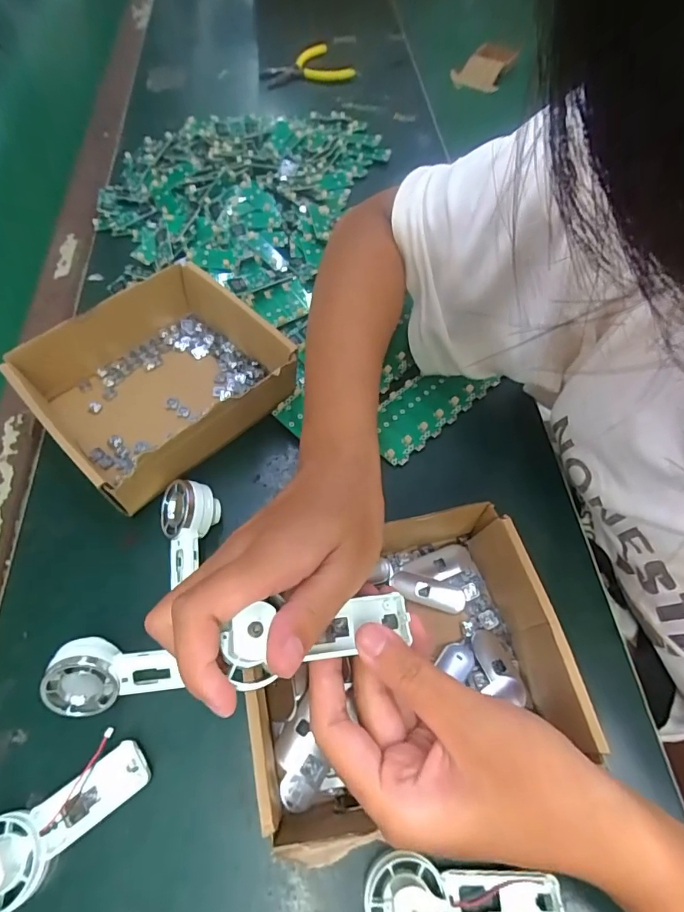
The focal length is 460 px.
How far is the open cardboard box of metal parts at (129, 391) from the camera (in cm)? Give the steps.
Opposite edges: (58, 445), (246, 305)
Physical size ≈ 17.8 cm
Apparent size = √((246 − 58)² + (445 − 305)²) = 234 px
Depth = focal length × physical size / apparent size = 460 × 17.8 / 234 = 35.0 cm
